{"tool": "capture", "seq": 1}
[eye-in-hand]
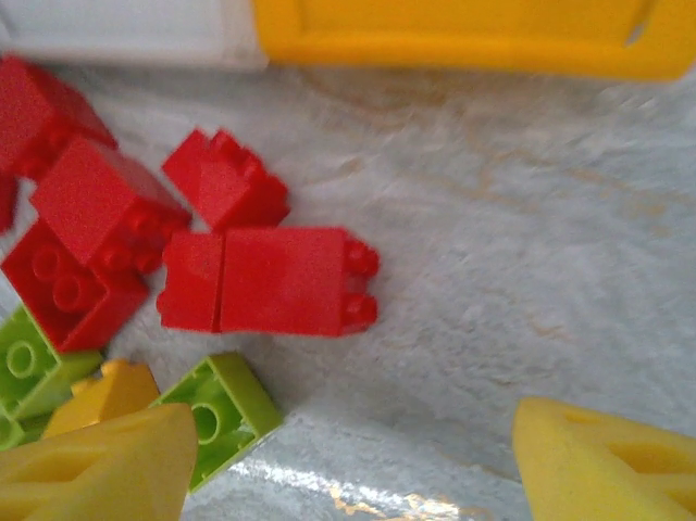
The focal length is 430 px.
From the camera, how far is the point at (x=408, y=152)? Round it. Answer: The point at (x=408, y=152) sits about 6 inches away.
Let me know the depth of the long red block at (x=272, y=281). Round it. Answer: About 5 inches.
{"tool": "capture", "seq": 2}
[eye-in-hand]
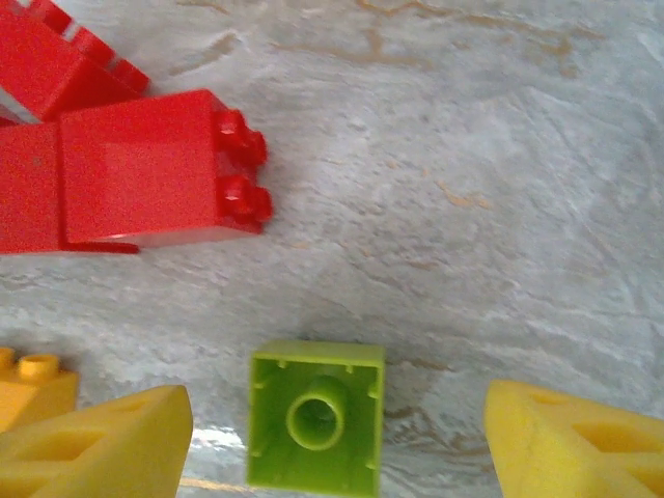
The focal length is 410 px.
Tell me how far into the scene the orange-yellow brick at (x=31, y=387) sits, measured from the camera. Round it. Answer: 4 inches.
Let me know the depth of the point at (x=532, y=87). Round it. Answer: Close to 4 inches.
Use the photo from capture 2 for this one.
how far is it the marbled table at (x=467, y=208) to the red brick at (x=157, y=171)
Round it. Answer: I get 3 inches.
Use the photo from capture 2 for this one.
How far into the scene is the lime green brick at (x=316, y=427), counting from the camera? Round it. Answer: Roughly 4 inches.
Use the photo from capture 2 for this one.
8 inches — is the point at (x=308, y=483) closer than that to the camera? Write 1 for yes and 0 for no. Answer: 1
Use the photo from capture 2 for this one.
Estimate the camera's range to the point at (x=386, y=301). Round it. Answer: The point at (x=386, y=301) sits about 5 inches away.
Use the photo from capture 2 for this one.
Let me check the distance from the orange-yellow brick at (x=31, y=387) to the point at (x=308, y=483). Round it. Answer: Estimated: 3 inches.
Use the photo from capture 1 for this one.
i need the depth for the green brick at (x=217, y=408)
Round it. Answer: Close to 5 inches.
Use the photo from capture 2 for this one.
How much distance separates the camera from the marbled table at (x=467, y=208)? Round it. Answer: 4 inches, roughly.
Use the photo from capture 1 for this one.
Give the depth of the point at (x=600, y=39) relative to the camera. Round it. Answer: 4 inches.
